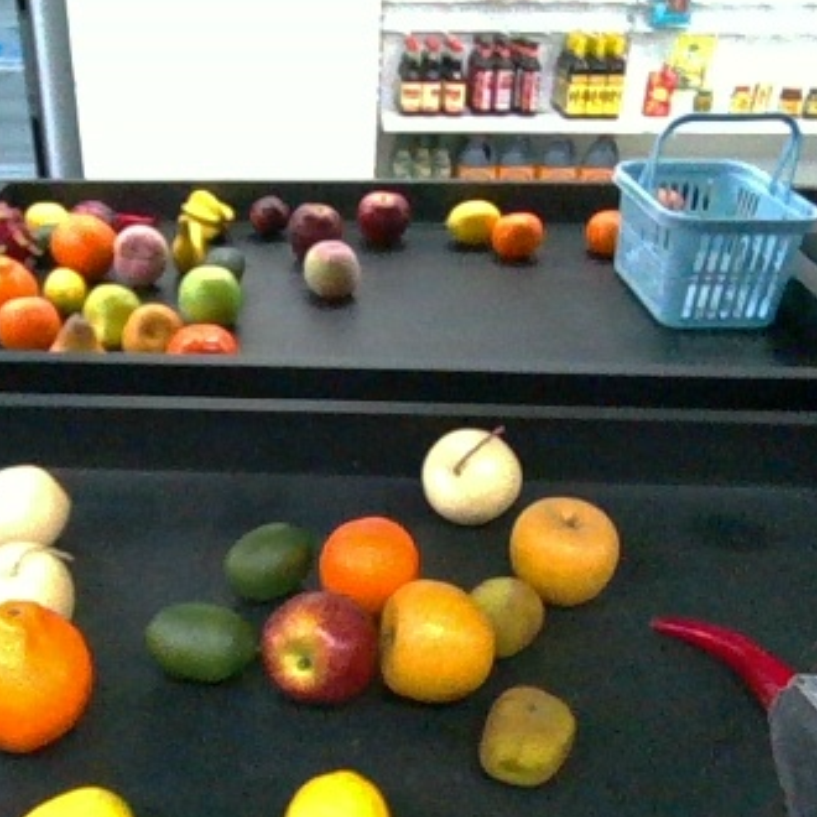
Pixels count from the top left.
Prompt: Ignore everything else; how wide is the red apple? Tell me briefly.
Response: Just about 3.1 in.

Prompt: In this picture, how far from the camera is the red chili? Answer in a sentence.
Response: It's 29.3 in away.

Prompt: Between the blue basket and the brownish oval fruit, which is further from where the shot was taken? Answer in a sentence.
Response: The farther one is the blue basket.

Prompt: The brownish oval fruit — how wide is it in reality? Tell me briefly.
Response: Maybe 2.2 in.

